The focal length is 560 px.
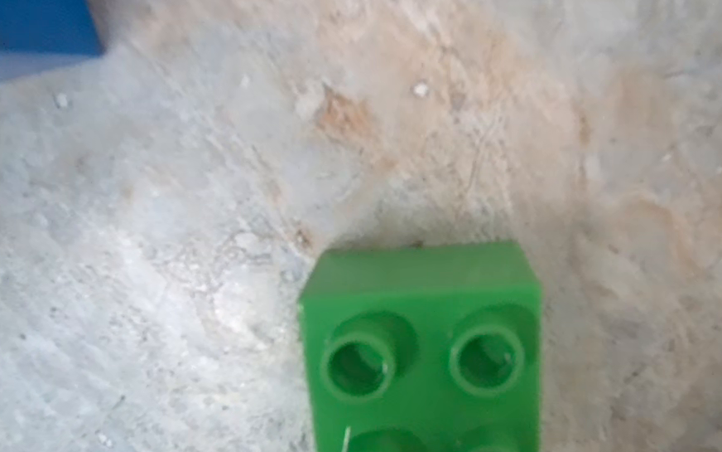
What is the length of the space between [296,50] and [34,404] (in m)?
0.074

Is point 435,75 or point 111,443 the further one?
point 111,443

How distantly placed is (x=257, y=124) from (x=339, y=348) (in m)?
0.035

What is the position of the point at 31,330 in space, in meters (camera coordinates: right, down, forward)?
(-0.054, 0.017, 0.101)

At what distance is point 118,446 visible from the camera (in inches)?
4.13

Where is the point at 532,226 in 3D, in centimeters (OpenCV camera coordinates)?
(2.8, 0.0, 8.7)

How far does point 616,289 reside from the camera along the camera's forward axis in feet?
0.288

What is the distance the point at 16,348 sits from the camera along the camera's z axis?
0.102 m

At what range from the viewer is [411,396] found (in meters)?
0.074

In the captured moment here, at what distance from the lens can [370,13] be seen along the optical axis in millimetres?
83

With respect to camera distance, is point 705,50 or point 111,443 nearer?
point 705,50

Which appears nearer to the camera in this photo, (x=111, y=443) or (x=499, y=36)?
(x=499, y=36)

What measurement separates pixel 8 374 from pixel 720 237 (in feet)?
0.400

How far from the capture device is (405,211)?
0.089 metres

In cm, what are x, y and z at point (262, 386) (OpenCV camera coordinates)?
(-1.6, 2.6, 9.9)

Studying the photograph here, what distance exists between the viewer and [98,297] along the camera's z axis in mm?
98

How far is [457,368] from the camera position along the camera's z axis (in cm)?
6.9

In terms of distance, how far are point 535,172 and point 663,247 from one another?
0.96 inches

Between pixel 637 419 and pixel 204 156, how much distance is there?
8.4 cm

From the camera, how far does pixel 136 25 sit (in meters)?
0.087

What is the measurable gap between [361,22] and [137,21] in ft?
0.106
